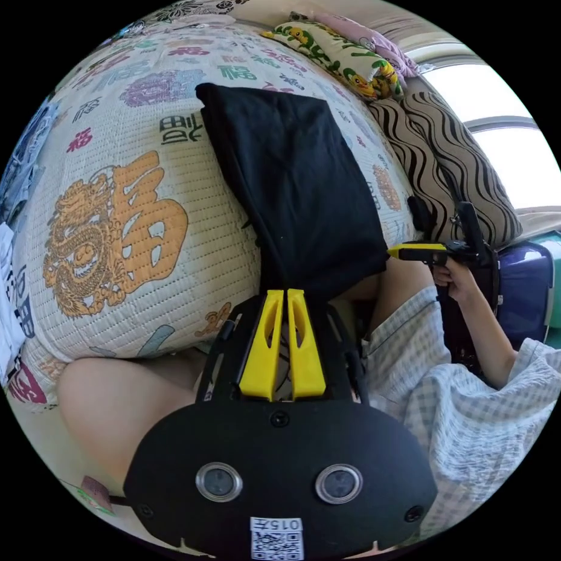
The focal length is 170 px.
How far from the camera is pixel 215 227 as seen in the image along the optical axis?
0.194 meters

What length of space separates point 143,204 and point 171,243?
63 millimetres

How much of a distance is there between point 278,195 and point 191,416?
214 mm

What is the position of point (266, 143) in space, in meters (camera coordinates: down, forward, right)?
(-0.182, 0.184, -0.020)

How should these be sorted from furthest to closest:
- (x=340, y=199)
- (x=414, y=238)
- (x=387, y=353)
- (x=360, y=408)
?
1. (x=414, y=238)
2. (x=387, y=353)
3. (x=340, y=199)
4. (x=360, y=408)

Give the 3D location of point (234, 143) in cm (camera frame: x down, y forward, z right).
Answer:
(-16.9, 16.6, -5.7)

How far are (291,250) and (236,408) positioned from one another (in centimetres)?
18.0

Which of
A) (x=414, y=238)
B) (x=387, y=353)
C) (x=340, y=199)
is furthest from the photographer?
(x=414, y=238)

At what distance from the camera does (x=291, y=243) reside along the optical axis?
205 mm

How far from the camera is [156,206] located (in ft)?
0.514

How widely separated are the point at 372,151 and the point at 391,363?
0.687m

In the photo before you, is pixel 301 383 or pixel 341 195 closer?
pixel 301 383

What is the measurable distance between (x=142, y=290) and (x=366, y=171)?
0.576 metres

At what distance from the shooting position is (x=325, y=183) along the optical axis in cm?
23.2

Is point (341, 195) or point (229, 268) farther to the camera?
point (341, 195)

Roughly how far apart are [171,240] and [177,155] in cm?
12.3

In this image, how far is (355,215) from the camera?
26.3cm

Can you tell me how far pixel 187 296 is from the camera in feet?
0.578

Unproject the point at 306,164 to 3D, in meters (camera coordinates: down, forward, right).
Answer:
(-0.167, 0.211, 0.036)

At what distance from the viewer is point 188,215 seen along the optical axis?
177 millimetres

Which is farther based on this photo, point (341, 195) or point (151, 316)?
point (341, 195)

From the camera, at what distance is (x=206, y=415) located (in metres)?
0.044

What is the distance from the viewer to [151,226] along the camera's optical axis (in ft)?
0.505
